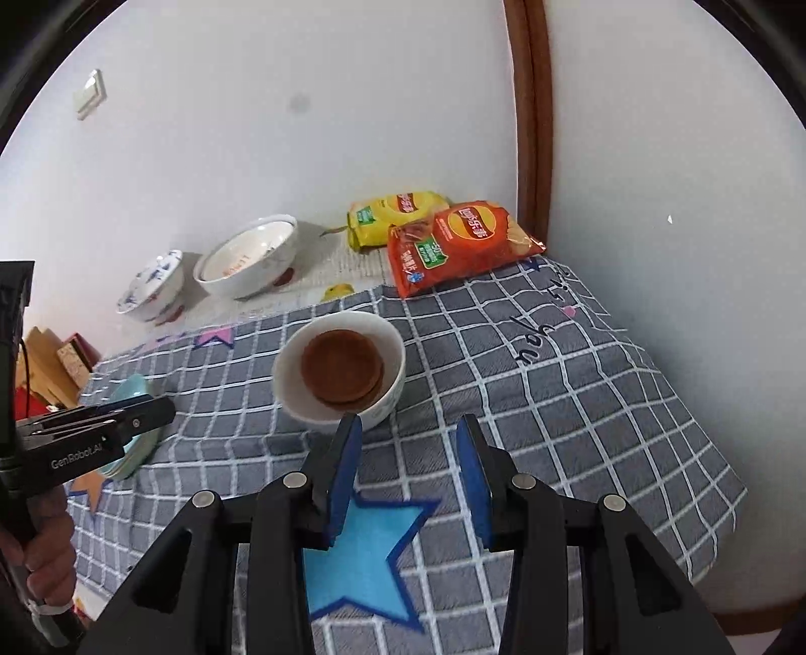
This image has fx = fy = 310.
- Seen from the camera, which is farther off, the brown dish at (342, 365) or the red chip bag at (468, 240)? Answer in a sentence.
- From the camera's viewpoint, the farther of the brown dish at (342, 365) and the red chip bag at (468, 240) is the red chip bag.
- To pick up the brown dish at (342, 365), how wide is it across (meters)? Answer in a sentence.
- The span of the brown dish at (342, 365) from edge to edge is 0.073 m.
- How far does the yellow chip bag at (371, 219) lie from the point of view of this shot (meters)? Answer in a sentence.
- From where the picture was taken, the yellow chip bag at (371, 219) is about 0.449 m away.
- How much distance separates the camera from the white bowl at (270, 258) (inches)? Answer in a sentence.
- The depth of the white bowl at (270, 258) is 15.7 in.
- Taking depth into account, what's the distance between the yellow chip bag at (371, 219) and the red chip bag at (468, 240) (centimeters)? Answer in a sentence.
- Between the yellow chip bag at (371, 219) and the red chip bag at (468, 240), the distance is 16.6 cm.
